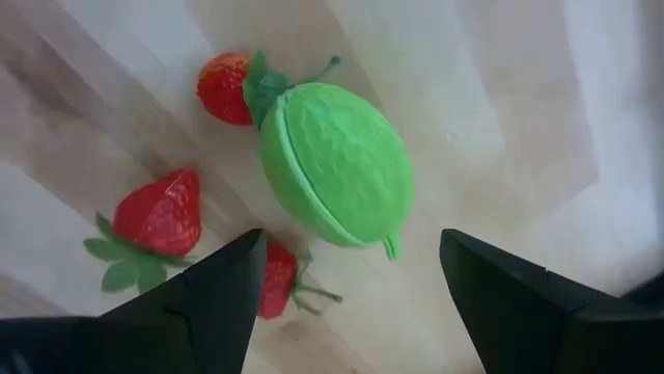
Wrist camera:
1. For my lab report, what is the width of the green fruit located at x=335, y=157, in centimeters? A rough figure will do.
About 6cm.
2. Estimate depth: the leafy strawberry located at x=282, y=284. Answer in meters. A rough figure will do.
About 0.15m.
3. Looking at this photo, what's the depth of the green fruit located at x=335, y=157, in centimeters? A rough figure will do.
About 11cm.
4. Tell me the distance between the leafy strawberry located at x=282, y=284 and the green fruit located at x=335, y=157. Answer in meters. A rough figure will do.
About 0.07m.
